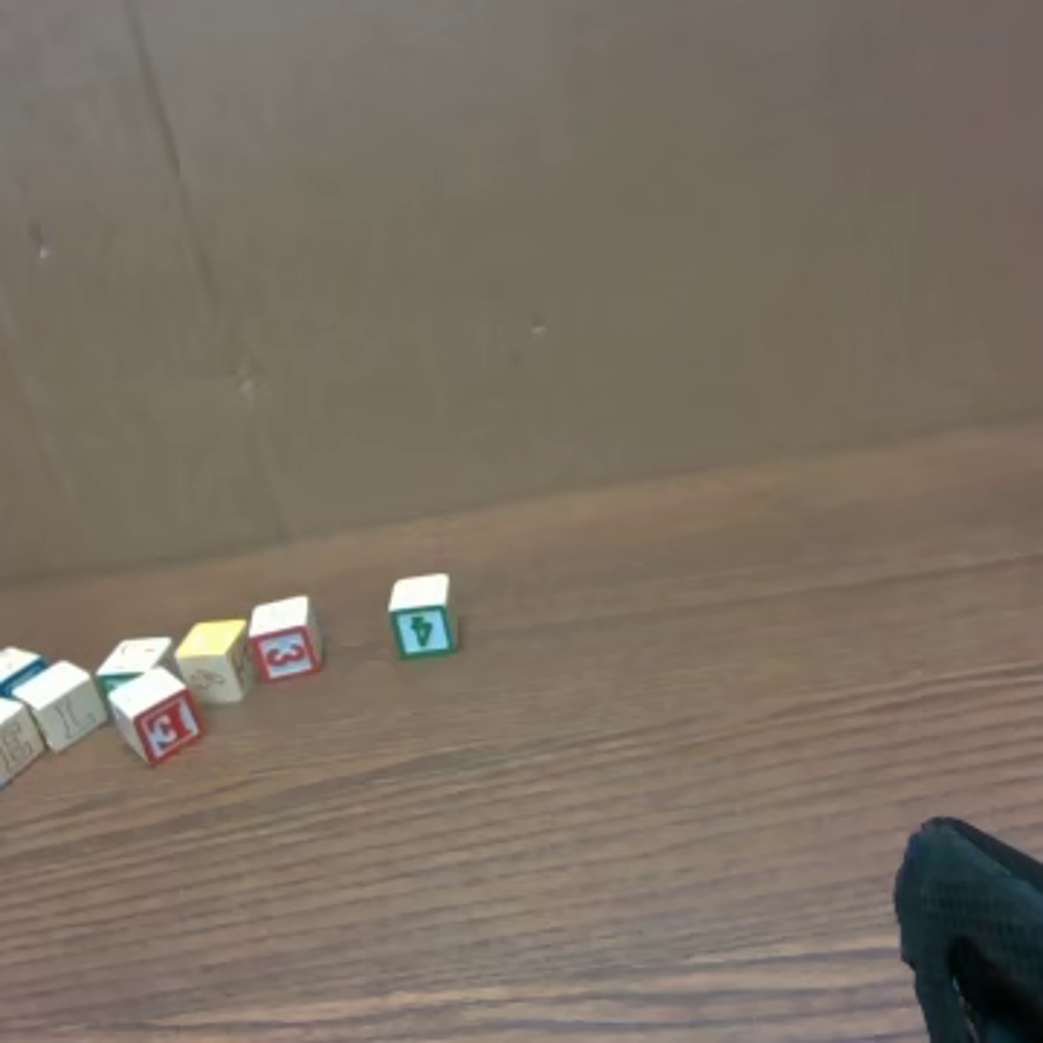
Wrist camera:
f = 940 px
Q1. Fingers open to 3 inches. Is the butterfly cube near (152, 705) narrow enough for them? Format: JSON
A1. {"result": true}

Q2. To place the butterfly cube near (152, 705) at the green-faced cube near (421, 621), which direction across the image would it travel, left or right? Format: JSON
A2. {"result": "right"}

